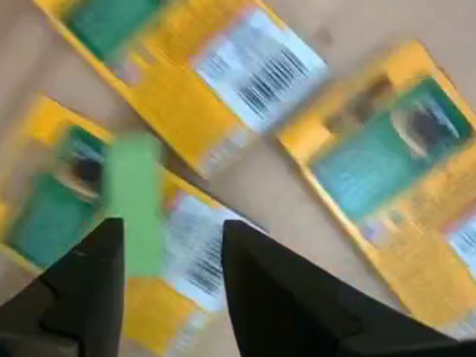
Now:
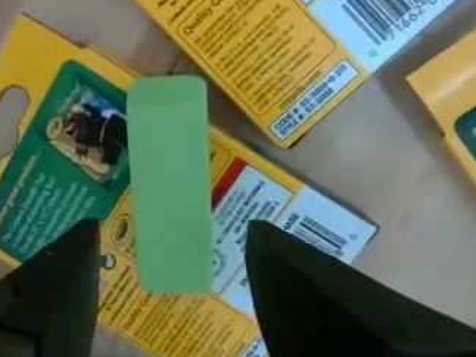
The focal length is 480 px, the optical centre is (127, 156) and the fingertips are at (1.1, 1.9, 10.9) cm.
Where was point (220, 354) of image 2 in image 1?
[166, 327]
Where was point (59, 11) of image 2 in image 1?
[66, 94]
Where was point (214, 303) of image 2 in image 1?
[161, 287]
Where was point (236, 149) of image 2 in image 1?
[178, 182]
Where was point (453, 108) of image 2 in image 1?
[305, 155]
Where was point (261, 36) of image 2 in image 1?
[192, 112]
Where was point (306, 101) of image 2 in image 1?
[222, 152]
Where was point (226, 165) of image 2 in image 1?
[172, 192]
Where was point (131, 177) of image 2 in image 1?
[112, 200]
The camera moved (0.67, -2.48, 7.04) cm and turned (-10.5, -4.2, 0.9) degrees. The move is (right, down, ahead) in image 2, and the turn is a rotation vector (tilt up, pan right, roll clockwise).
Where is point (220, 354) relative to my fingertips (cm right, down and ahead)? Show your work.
In image 1: (166, 327)
Lens distortion: small
Corrected for the turn = (166, 327) rotated by (10.5, 4.2, -0.9) degrees = (201, 233)
Parallax in y = 233 - 354 = -121 px
Pixels from centre = 233 - 156 = 77 px
Depth = (focal length * move down - pixels from centre * move ahead) / parallax = (480 * (-2.48) - 77 * 7.04) / (-121) = (-1190.4 - 542.08) / (-121) = -1732.48 / (-121) = 14.3 cm
Right of the camera = (x - centre x) * depth / focal length = (220 - 127) * 14.3 / 480 = 2.8 cm
Down from the camera = (y - centre y) * depth / focal length = (354 - 156) * 14.3 / 480 = 5.9 cm
Offset = (right, down, depth) - fingertips = (2.8, 5.9, 14.3) - (1.1, 1.9, 10.9) = (1.7, 4.0, 3.4) cm
If I closed now, would that point be between the fingertips? no
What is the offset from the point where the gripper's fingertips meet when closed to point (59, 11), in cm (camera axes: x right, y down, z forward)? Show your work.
In image 1: (66, 94)
Lens distortion: small
Corrected for the turn = (66, 94) rotated by (10.5, 4.2, -0.9) degrees = (98, 3)
Parallax in x = 98 - 59 = 39 px
Pixels from centre = 98 - 127 = -29 px
Depth = (focal length * move right - pixels from centre * move ahead) / parallax = (480 * 0.67 - (-29) * 7.04) / 39 = (321.6 - (-204.16)) / 39 = 525.76 / 39 = 13.5 cm
Right of the camera = (x - centre x) * depth / focal length = (59 - 127) * 13.5 / 480 = -1.9 cm
Down from the camera = (y - centre y) * depth / focal length = (11 - 156) * 13.5 / 480 = -4.1 cm
Offset = (right, down, depth) - fingertips = (-1.9, -4.1, 13.5) - (1.1, 1.9, 10.9) = (-3.0, -6.0, 2.6) cm
If I closed now, would that point be between the fingertips? no
